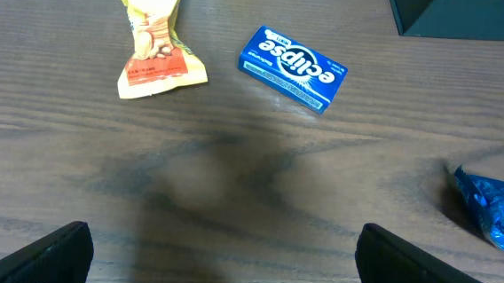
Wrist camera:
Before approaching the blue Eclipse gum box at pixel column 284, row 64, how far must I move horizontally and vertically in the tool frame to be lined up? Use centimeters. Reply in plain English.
To line the gripper up with the blue Eclipse gum box at pixel column 284, row 64 in its own frame, it should move 4.7 centimeters to the right and 2.6 centimeters up.
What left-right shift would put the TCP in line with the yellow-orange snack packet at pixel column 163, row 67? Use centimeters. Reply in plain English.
Relative to the jaws, the side-to-side position of the yellow-orange snack packet at pixel column 163, row 67 is 4.2 centimeters to the left.
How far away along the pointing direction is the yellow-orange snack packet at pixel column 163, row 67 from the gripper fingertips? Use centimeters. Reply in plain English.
Depth-wise, along the approach, the yellow-orange snack packet at pixel column 163, row 67 lies in front of the fingers by 14.0 centimeters.
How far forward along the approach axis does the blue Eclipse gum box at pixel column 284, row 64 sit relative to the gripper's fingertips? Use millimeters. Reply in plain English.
The remaining forward travel before the fingers are even with the blue Eclipse gum box at pixel column 284, row 64 is 146 millimeters.
